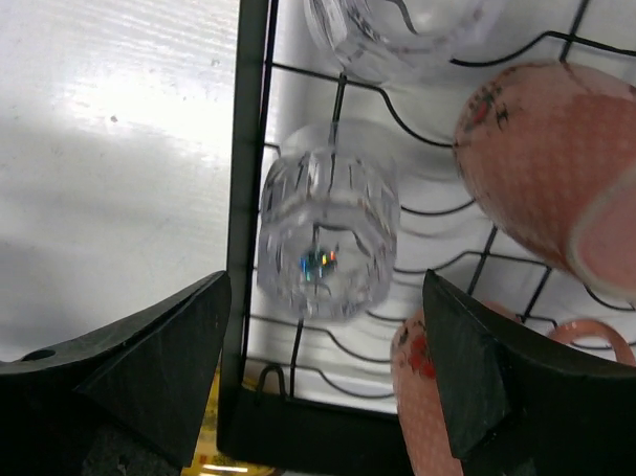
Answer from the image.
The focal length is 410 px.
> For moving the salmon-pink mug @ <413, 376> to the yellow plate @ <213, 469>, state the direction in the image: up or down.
down
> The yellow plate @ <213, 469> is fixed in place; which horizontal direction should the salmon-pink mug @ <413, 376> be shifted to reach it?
left
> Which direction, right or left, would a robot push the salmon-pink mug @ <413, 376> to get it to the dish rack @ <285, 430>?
left
